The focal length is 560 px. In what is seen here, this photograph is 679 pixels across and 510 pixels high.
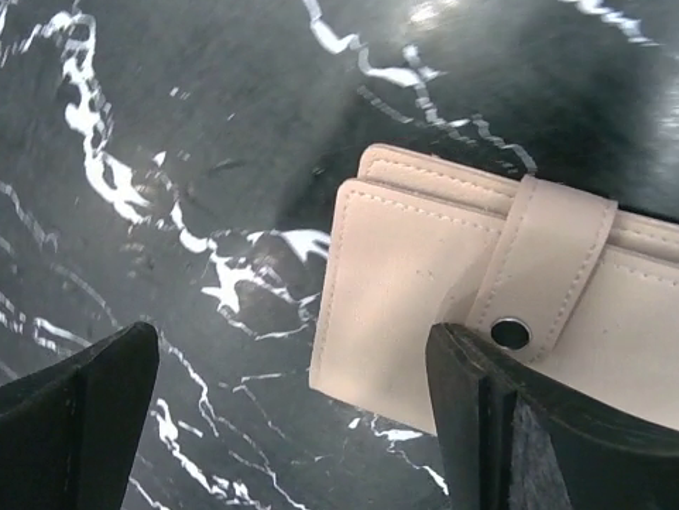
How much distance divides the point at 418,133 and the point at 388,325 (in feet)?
0.17

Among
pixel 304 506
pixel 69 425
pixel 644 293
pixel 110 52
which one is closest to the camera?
pixel 69 425

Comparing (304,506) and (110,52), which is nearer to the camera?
(110,52)

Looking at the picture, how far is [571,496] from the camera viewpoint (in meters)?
0.07

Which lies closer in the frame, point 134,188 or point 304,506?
point 134,188

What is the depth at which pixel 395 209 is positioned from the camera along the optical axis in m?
0.14

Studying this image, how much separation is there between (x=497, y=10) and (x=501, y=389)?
84mm

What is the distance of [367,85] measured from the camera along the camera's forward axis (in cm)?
14.2

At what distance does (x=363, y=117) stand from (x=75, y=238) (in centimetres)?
11.9

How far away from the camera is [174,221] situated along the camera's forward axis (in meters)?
0.18

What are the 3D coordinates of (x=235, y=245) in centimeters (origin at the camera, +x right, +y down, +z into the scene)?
(-3.3, -0.3, 17.6)

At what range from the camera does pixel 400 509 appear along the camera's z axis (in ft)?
0.66

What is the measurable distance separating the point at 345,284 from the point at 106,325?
0.363 ft

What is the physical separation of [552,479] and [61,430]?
7.5 cm

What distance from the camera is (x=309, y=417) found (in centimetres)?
19.7

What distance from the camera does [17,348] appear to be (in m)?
0.24

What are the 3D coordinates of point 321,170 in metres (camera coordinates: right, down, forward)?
(-0.005, -0.024, 0.156)

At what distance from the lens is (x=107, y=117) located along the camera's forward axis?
0.17m

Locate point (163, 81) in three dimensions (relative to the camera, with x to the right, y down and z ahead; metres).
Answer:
(-0.051, -0.050, 0.161)

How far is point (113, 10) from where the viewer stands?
0.16 m

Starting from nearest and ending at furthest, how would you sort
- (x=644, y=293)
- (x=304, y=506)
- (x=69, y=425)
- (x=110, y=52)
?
1. (x=69, y=425)
2. (x=644, y=293)
3. (x=110, y=52)
4. (x=304, y=506)

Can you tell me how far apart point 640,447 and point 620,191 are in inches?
3.38

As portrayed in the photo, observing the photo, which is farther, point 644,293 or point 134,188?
point 134,188
